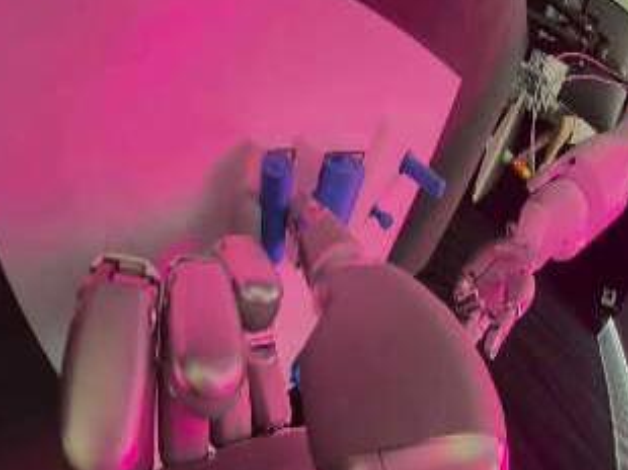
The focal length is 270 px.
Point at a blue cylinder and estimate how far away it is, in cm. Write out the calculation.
Position in the image: (341, 175)
Edges: (319, 180), (359, 191)
Apparent size = √((359 - 319)² + (191 - 180)²) = 41 px
Actual size ≈ 2.3 cm
Distance = focal length × actual size / apparent size = 270 × 2.3 / 41 = 15.1 cm
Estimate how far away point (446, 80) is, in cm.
23.6
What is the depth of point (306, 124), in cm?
14.4
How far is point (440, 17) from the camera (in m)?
0.175
